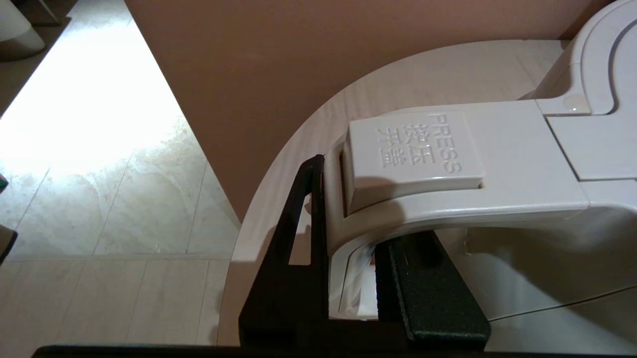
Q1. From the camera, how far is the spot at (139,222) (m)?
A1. approximately 1.216m

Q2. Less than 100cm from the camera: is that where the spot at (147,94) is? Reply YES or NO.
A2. NO

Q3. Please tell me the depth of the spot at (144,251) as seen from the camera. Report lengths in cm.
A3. approximately 115.4cm

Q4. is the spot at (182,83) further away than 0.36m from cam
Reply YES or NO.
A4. YES

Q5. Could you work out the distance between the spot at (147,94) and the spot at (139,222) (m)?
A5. approximately 0.696m

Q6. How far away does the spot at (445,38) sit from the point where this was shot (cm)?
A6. approximately 39.4cm

